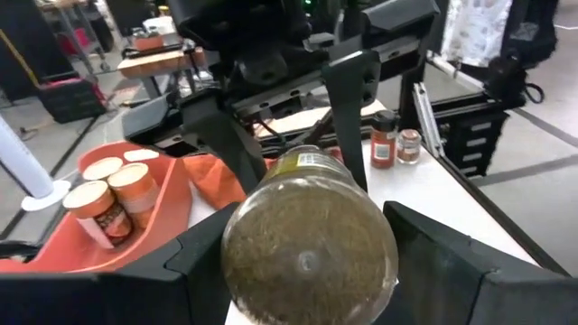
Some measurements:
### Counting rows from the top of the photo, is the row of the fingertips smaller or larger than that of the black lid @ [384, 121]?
The row number is larger for the fingertips.

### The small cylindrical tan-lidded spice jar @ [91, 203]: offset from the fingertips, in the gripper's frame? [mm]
The gripper should go 298 millimeters left, 139 millimeters down and 276 millimeters forward.

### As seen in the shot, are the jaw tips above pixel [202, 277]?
Yes.

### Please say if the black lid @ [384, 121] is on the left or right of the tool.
Pretty sure it's right.

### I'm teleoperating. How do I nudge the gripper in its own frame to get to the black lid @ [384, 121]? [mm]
Measured from the fingertips in gripper coordinates, the black lid @ [384, 121] lies 152 millimeters right, 47 millimeters down and 413 millimeters forward.

